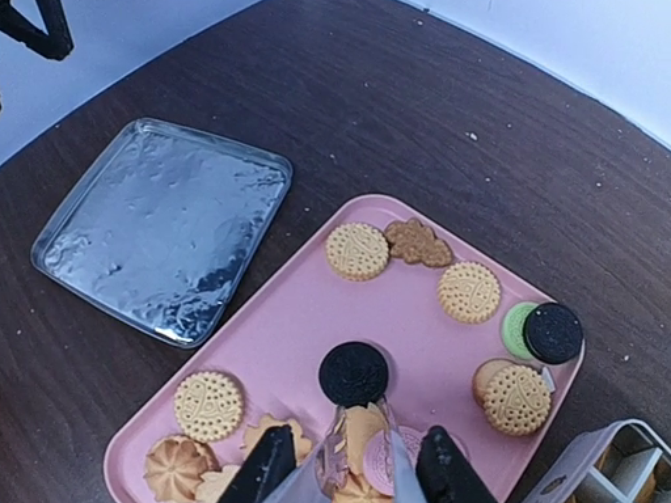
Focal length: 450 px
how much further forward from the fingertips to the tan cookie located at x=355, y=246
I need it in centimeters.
23.1
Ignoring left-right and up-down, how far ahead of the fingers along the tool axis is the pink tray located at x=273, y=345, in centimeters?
17.0
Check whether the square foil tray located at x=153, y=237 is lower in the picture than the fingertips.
no
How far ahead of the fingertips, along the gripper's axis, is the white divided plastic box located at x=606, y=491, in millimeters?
49
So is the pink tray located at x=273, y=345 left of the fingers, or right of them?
left
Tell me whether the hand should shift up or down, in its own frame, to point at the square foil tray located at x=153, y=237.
down
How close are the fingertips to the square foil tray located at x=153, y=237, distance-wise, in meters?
0.300
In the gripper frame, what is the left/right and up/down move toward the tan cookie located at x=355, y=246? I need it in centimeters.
right 0.3 / down 7.4
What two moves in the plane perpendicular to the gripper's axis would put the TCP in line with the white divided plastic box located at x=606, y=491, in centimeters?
right 15.1 / down 14.6
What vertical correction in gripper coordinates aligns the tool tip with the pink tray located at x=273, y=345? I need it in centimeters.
down 11.9
